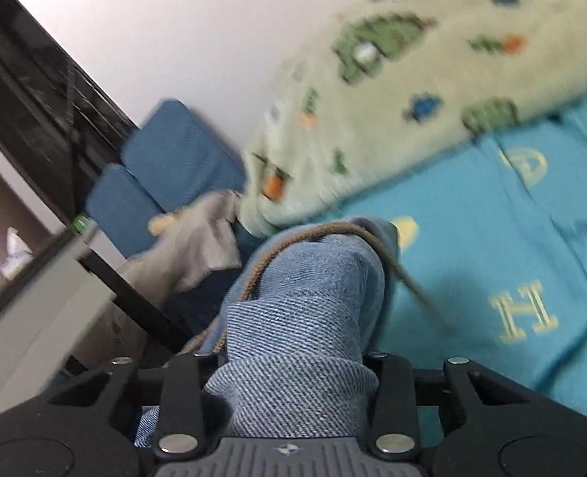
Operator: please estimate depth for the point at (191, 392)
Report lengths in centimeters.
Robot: 7.2 centimeters
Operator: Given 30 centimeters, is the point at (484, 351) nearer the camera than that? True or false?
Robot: true
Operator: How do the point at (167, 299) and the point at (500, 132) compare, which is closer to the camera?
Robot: the point at (500, 132)
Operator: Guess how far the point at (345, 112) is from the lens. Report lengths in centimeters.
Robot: 56.1 centimeters
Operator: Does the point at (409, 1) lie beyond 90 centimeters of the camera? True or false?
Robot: false
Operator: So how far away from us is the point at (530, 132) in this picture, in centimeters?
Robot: 34.9 centimeters
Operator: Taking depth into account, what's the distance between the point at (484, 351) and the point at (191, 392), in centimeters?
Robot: 19.5 centimeters
